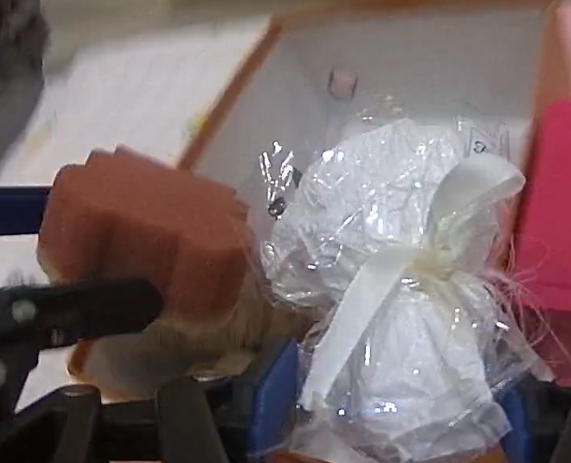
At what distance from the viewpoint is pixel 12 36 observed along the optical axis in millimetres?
2296

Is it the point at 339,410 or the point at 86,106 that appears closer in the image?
the point at 339,410

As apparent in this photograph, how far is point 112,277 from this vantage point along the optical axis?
19.4 centimetres

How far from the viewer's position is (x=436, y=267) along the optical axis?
128 millimetres

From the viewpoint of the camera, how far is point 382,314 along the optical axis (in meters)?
0.12

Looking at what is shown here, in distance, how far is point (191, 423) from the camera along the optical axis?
83 millimetres

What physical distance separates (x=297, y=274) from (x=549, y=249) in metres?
0.13

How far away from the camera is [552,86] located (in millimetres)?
305

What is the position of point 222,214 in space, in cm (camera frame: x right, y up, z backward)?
(-2.3, 0.6, -22.1)

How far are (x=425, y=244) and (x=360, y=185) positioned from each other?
2.4 cm

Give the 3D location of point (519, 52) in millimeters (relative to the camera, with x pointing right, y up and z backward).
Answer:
(150, 117, -361)

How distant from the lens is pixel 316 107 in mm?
498

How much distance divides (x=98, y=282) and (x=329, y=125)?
1.199 feet

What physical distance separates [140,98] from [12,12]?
2.11m

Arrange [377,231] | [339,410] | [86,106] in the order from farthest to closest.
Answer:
[86,106]
[377,231]
[339,410]

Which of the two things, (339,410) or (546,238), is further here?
(546,238)

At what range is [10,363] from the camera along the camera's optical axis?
141 millimetres

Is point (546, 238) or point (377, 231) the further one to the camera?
point (546, 238)

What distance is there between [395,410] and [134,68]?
74.8cm

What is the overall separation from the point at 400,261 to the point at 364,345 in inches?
0.83

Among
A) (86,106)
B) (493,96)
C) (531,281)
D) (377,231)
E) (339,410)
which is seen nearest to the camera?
(339,410)

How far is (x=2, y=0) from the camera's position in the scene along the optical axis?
2.32m

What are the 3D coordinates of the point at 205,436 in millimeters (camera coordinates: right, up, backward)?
(-12, -28, -79)
